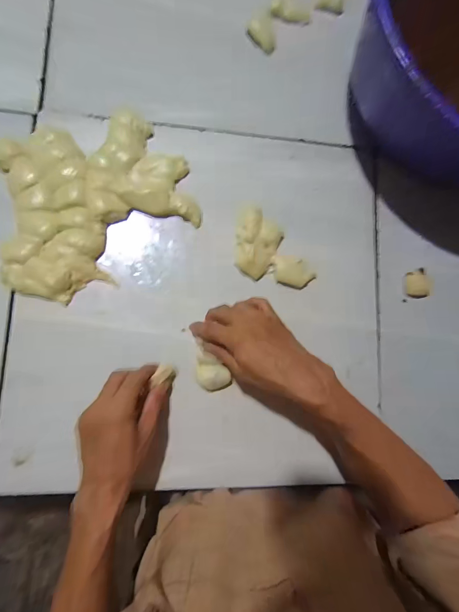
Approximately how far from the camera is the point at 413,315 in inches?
20.02

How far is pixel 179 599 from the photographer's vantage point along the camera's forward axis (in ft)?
0.80

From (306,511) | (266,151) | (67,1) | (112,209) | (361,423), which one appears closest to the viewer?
(361,423)

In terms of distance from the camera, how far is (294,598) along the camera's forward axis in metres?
0.24

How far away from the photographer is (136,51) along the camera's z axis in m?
0.63

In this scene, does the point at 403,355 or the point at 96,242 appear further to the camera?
the point at 403,355

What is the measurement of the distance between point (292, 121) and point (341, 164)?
352 mm

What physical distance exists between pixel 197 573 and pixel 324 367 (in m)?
0.22

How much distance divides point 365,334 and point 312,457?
0.19 metres

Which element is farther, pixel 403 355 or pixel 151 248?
pixel 403 355

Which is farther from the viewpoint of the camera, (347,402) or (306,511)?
(306,511)

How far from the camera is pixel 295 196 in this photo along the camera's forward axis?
0.44 metres

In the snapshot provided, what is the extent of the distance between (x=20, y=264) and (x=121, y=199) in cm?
15.0

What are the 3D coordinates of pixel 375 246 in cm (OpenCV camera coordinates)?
(22.5, -9.1, 45.1)

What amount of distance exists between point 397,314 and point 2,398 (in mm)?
612

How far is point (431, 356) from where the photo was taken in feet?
1.64

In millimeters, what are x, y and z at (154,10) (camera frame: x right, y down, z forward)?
(-156, -614, 608)

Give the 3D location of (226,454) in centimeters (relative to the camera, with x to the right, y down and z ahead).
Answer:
(-0.5, 21.2, 41.7)

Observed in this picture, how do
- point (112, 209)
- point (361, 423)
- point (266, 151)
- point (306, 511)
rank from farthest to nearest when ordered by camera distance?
point (266, 151) → point (112, 209) → point (306, 511) → point (361, 423)

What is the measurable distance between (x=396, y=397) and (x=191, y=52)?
2.787ft

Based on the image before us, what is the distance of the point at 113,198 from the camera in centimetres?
38.7

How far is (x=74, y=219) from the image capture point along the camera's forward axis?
15.00 inches

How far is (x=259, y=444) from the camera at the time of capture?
1.404ft
